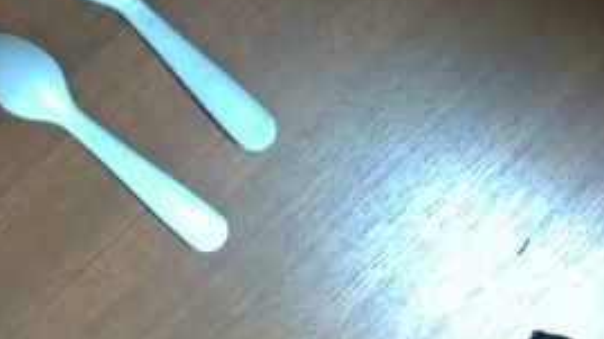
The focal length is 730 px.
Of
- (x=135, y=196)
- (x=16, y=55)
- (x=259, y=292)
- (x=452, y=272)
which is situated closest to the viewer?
(x=16, y=55)

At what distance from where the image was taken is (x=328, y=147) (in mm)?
398

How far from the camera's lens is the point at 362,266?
1.368ft

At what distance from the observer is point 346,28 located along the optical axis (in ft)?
1.28

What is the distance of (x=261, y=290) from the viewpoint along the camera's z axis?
399mm

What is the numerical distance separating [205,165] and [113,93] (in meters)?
0.06

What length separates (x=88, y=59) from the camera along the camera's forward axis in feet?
1.14

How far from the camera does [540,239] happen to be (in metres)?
0.45

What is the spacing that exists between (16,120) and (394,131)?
0.20m

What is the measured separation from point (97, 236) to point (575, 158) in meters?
0.27

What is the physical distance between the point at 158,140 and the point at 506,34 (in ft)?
0.65

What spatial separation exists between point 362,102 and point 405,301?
0.11 metres

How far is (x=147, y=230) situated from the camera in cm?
37.2

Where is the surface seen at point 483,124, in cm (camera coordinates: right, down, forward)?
(9.5, -2.5, 42.6)

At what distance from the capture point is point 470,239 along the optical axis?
0.44 meters

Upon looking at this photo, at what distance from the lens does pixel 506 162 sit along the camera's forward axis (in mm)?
435

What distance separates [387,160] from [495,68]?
7.7 cm

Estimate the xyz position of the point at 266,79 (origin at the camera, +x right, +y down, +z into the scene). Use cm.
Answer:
(-1.9, -4.6, 38.0)

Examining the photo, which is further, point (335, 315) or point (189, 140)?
point (335, 315)

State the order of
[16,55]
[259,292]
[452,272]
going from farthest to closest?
[452,272]
[259,292]
[16,55]

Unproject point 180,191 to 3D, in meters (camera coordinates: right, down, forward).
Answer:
(-0.062, 0.012, 0.371)

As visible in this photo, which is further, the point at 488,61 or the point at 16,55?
the point at 488,61

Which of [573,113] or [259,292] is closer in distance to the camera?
[259,292]
